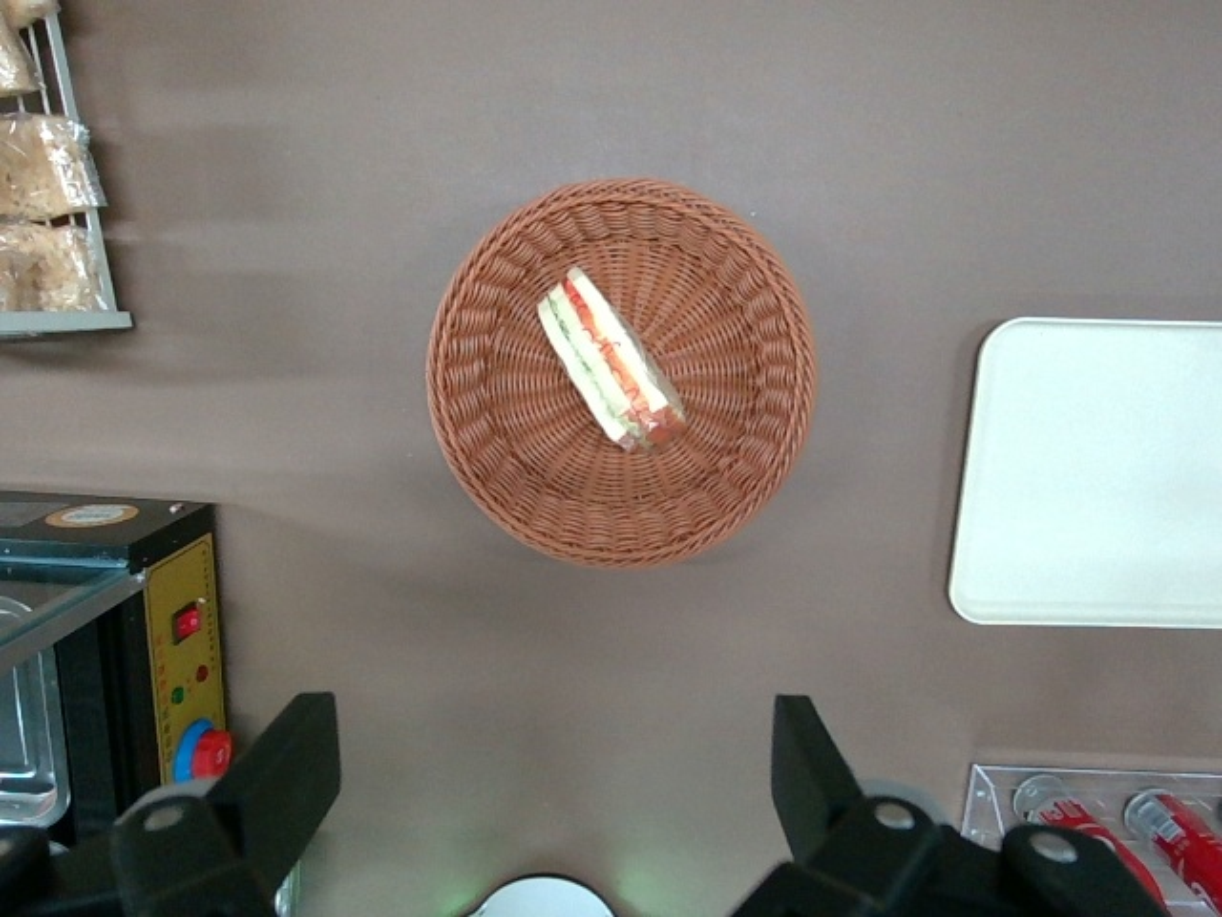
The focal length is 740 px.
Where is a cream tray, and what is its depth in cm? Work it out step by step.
Location: (1100, 470)
Edge pixels: (1084, 624), (1090, 319)
Span in pixels = sqrt((1090 - 1084)^2 + (624 - 319)^2) = 305 px
True span: about 26.8 cm
Depth = focal length * true span / span in pixels = 740 * 26.8 / 305 = 65.0 cm
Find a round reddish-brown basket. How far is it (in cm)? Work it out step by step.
Location: (501, 449)
Edge pixels: (426, 373), (814, 373)
Span in pixels = 814 - 426 = 388 px
True span: about 29.1 cm
Depth = focal length * true span / span in pixels = 740 * 29.1 / 388 = 55.5 cm
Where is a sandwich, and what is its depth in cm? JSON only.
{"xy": [608, 362], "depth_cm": 50.9}
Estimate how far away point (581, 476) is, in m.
0.62
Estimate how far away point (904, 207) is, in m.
0.58
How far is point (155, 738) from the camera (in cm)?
56.6
